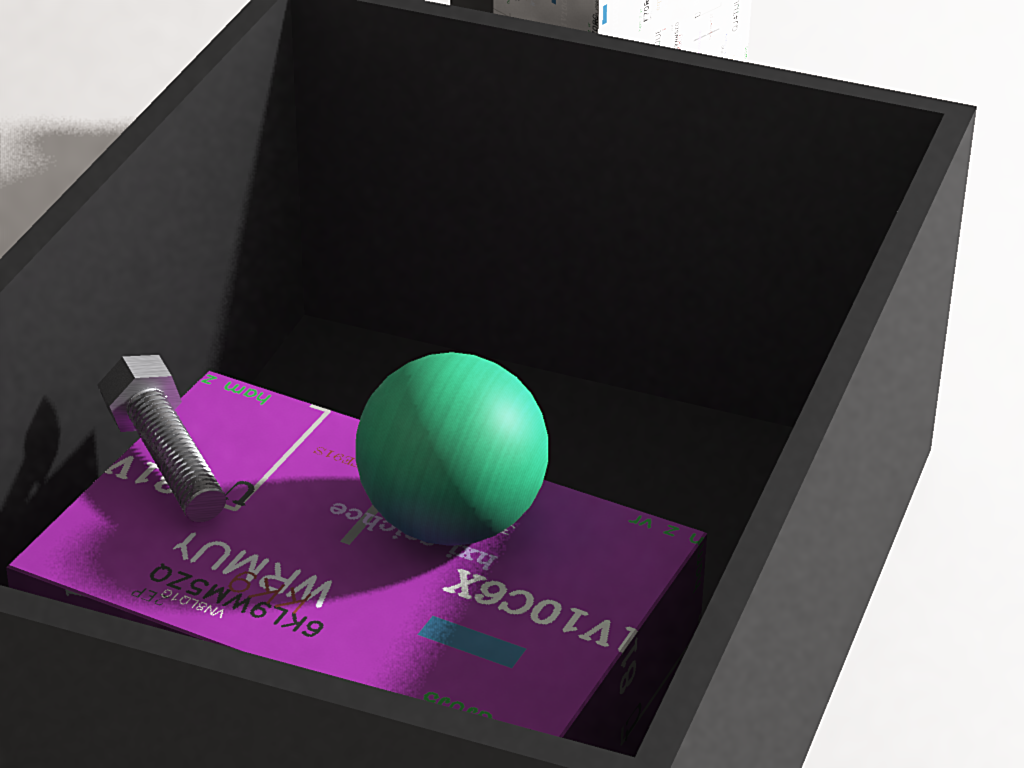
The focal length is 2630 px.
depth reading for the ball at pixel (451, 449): 0.88 m
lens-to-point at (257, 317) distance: 1.14 m
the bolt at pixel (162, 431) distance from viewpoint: 0.94 m
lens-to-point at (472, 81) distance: 1.09 m
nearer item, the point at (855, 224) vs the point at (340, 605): the point at (340, 605)
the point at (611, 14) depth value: 1.11 m
